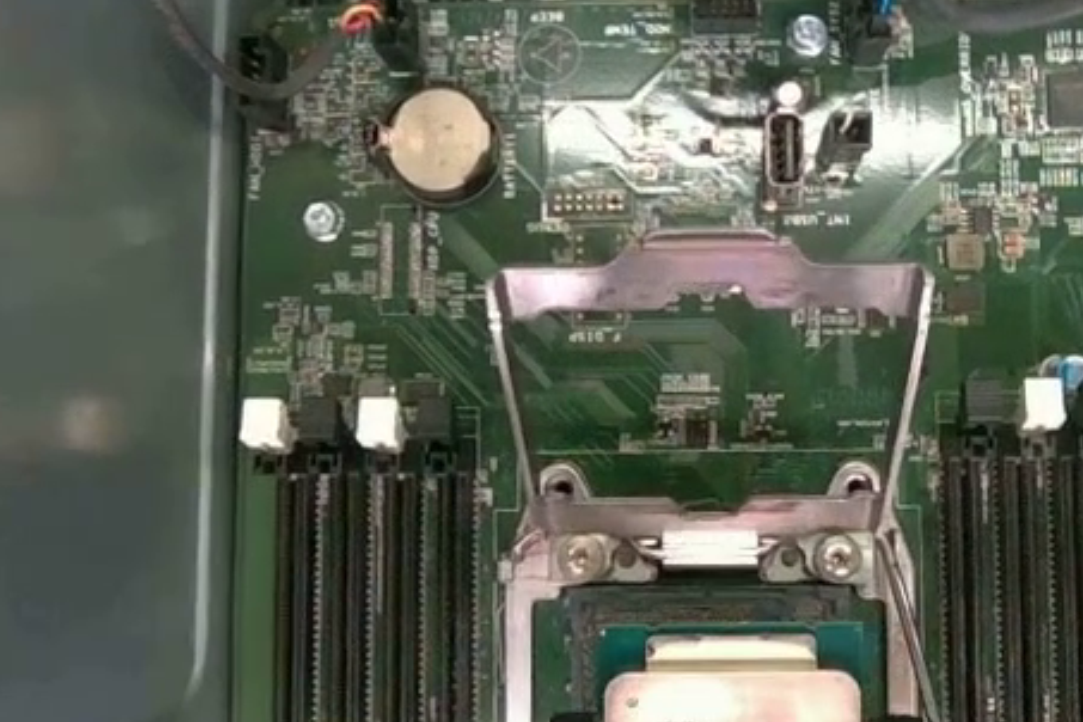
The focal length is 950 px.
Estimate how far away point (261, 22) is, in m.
0.186
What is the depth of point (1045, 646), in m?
0.172
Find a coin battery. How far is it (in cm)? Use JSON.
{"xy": [436, 142], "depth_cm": 17.8}
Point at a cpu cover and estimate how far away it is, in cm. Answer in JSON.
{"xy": [706, 273], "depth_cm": 18.5}
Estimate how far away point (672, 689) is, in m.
0.156
